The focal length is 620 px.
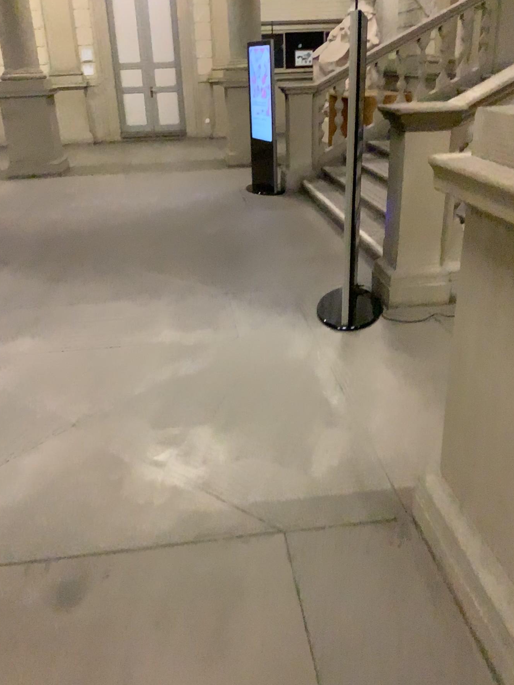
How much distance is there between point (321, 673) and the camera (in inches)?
68.6

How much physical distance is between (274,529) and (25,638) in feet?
2.91

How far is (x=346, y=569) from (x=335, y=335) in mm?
1923

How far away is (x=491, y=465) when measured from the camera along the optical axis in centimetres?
176

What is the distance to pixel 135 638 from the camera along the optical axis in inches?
73.6

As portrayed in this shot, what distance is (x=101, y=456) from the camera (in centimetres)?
274

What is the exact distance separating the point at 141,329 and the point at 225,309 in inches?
24.3

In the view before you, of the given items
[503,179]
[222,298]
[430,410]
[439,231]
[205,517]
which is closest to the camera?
[503,179]

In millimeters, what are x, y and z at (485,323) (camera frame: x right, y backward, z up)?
(628, -1687, 51)

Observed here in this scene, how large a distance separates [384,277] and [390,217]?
18.4 inches

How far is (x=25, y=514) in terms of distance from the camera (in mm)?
2406

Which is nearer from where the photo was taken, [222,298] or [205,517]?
[205,517]

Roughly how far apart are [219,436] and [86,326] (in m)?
1.65

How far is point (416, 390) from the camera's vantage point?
3.16m

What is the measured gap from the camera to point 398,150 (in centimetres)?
389

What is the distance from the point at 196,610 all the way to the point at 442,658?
0.75m

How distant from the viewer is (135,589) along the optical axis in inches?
80.3

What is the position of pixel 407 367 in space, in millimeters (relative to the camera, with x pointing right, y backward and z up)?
(833, -3404, -137)

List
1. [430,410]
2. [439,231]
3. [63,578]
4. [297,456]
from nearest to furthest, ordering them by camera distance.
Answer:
[63,578] < [297,456] < [430,410] < [439,231]

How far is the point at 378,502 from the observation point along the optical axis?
2365 mm

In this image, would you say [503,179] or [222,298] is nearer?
[503,179]

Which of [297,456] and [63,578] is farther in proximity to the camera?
[297,456]

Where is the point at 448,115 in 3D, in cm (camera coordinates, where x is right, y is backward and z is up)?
(114, -365, 136)
